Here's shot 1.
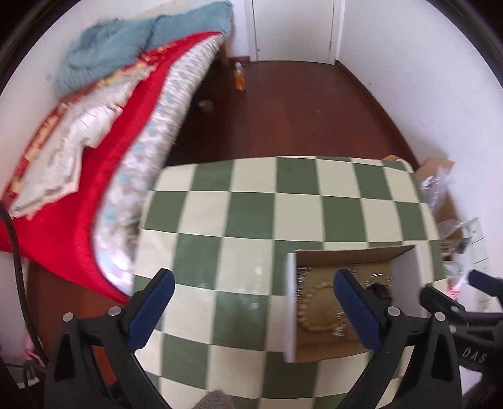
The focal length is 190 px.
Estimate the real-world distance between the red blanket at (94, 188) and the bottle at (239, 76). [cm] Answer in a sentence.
The distance of the red blanket at (94, 188) from the bottle at (239, 76) is about 129.9 cm.
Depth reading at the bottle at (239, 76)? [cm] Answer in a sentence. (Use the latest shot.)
In camera coordinates, the bottle at (239, 76) has a depth of 114.3 cm.
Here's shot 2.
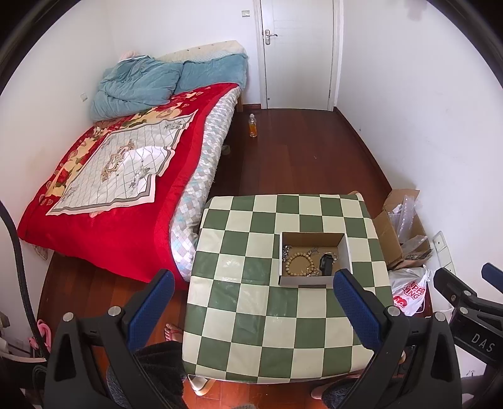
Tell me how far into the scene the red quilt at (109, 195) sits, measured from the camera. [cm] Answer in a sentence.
In this image, the depth of the red quilt at (109, 195) is roughly 66.2 cm.
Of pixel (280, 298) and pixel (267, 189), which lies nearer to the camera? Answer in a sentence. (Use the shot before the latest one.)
In the depth comparison of pixel (280, 298) and pixel (267, 189), the closer one is pixel (280, 298).
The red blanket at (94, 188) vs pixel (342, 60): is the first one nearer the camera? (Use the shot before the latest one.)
Yep.
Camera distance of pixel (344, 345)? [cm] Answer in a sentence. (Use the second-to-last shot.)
The distance from the camera to pixel (344, 345) is 18.1 cm.
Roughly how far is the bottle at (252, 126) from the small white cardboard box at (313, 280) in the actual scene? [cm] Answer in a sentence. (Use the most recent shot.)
The bottle at (252, 126) and the small white cardboard box at (313, 280) sit about 153.6 cm from each other.
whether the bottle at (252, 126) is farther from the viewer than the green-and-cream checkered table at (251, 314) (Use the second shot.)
Yep.
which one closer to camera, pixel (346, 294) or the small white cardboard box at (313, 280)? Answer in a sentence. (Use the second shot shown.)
Out of pixel (346, 294) and the small white cardboard box at (313, 280), closest to the camera is pixel (346, 294).
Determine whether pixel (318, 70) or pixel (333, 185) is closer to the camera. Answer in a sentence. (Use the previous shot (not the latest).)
Of the two, pixel (318, 70) and pixel (333, 185), the one nearest the camera is pixel (333, 185).
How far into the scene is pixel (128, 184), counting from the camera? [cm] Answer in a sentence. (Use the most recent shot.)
The camera sees pixel (128, 184) at a depth of 68.1 cm.
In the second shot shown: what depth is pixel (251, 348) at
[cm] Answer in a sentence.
Pixel (251, 348) has a depth from the camera of 36.9 cm.
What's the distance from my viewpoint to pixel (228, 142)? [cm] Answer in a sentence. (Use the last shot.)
Seen from the camera, pixel (228, 142) lies at a depth of 168.1 cm.
